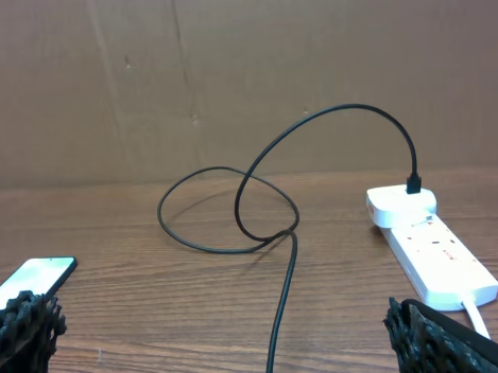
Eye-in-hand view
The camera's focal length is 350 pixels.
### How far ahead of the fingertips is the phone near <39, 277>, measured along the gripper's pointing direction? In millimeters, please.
264 mm

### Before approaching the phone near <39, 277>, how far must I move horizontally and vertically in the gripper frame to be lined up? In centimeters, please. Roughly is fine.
left 23 cm, down 20 cm

